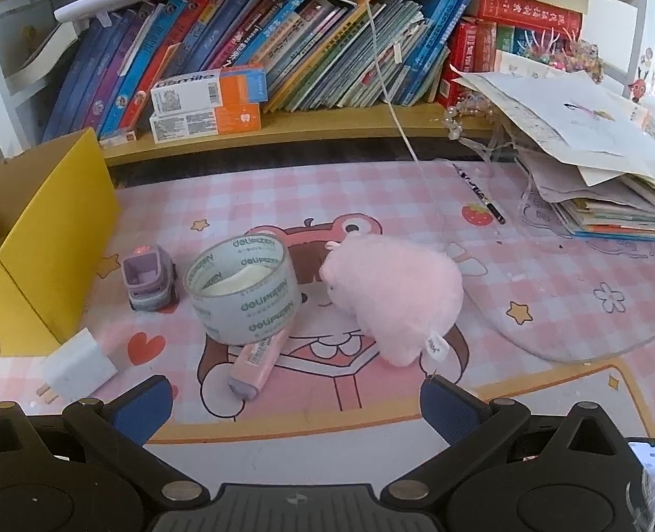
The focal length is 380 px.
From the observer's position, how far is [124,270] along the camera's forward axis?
0.949 ft

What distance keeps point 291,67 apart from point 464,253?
0.335m

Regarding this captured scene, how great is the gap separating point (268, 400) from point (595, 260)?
0.379m

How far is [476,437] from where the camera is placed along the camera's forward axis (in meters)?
0.073

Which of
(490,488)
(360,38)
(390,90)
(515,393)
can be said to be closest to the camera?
(490,488)

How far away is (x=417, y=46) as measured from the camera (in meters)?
0.480

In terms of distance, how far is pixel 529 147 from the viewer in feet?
1.335

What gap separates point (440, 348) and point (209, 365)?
0.552 ft

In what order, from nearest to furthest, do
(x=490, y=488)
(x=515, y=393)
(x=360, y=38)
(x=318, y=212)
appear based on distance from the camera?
(x=490, y=488) < (x=515, y=393) < (x=318, y=212) < (x=360, y=38)

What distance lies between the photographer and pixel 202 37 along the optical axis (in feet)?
1.400

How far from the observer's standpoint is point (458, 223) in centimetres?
40.2

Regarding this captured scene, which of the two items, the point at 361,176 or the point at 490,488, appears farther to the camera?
the point at 361,176

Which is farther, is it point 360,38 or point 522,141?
point 360,38

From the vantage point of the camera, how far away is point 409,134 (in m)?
0.498

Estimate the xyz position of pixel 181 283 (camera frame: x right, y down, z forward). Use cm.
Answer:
(-13.4, 1.5, 33.7)

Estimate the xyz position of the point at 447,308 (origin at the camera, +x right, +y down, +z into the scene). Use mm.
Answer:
(79, 27, 244)

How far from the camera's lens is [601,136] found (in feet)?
1.068

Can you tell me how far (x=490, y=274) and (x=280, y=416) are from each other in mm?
233

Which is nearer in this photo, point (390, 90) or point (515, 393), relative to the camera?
point (515, 393)

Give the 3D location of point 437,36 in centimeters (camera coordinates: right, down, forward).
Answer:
(16.4, -33.2, 47.0)

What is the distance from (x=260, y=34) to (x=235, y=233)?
0.276 meters

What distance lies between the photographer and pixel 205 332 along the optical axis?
28.4 centimetres

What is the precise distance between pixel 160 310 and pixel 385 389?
200mm
